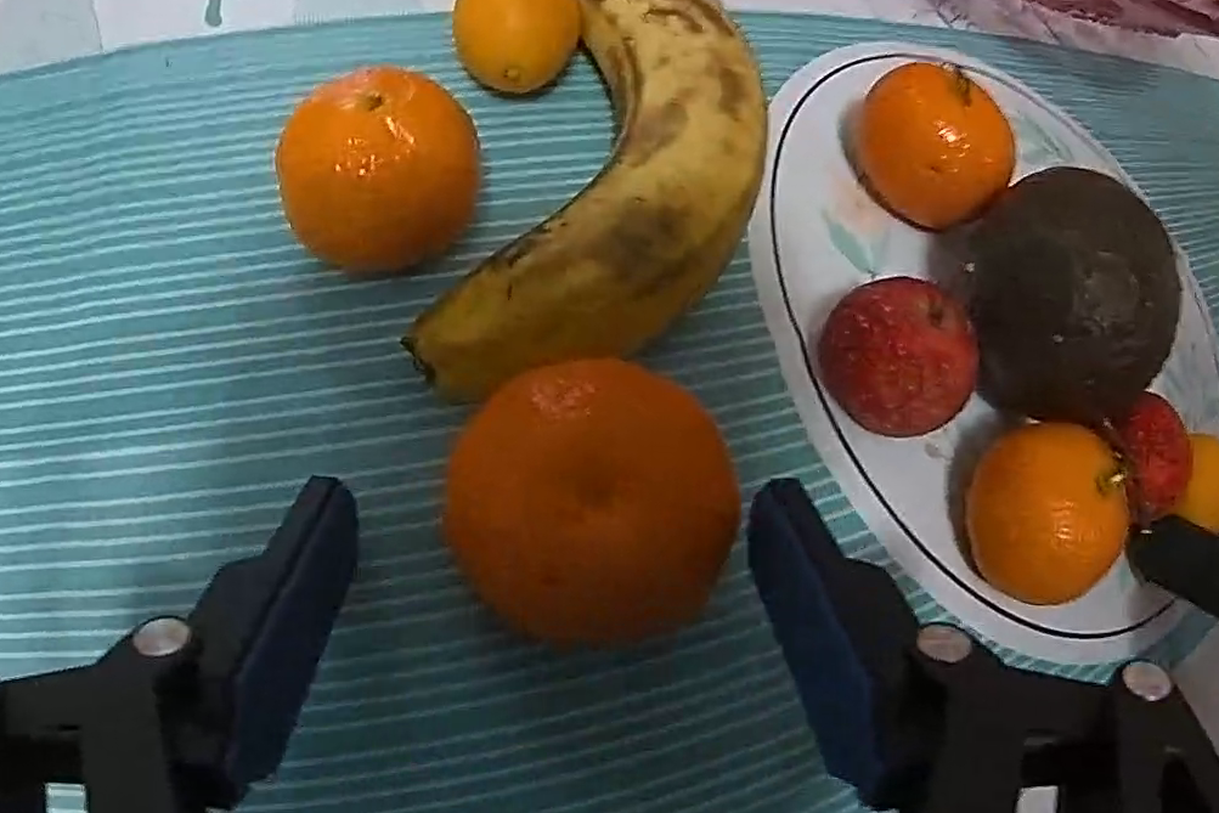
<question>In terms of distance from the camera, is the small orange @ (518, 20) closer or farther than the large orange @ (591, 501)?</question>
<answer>farther</answer>
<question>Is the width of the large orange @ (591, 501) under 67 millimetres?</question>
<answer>yes</answer>
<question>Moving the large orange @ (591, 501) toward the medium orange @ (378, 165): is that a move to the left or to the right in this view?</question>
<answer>left</answer>
